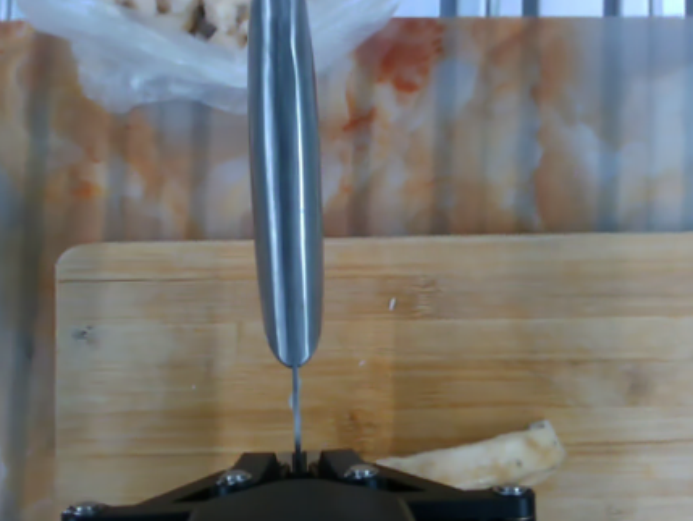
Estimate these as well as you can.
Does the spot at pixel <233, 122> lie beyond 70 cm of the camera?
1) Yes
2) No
2
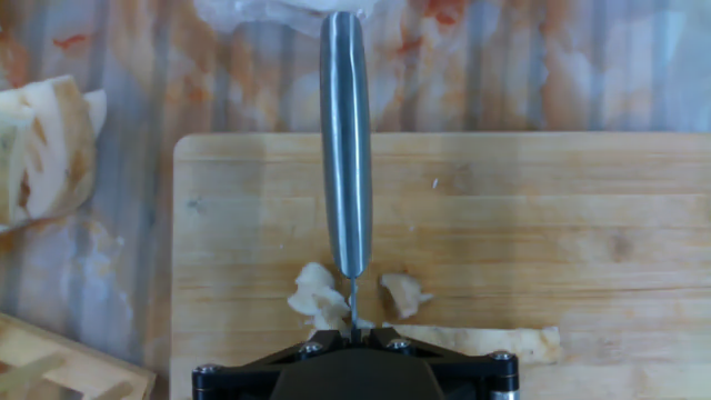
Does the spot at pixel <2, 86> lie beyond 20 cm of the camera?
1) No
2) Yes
2
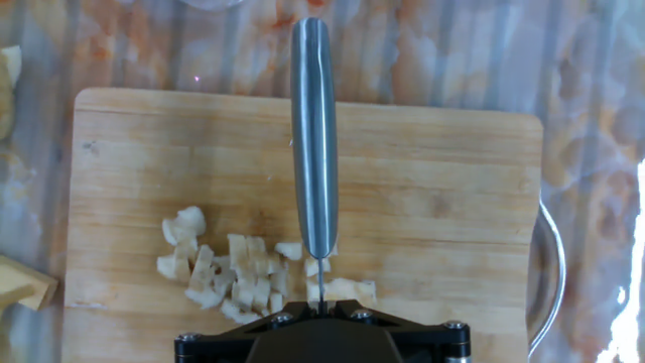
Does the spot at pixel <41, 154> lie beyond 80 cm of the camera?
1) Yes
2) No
2
